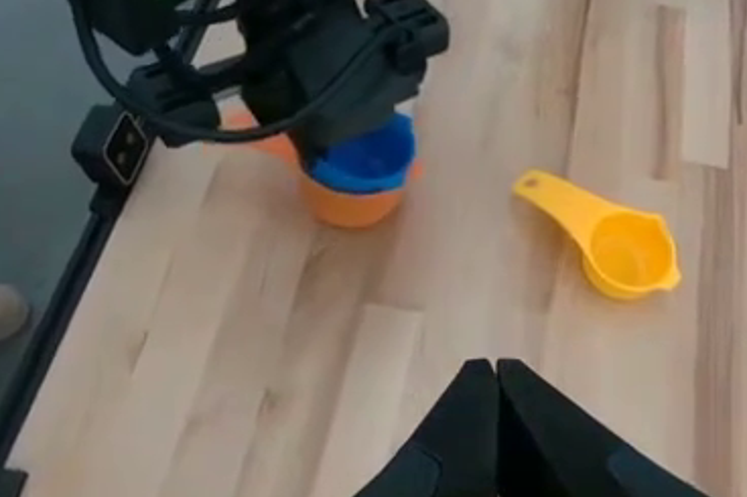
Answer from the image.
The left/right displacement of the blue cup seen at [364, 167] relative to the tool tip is 6 cm to the left.
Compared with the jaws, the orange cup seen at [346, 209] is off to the left.
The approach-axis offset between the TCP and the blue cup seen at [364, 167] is 36 cm.
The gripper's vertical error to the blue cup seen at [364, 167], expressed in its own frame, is 4 cm down.
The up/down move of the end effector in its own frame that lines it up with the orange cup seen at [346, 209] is 7 cm down.
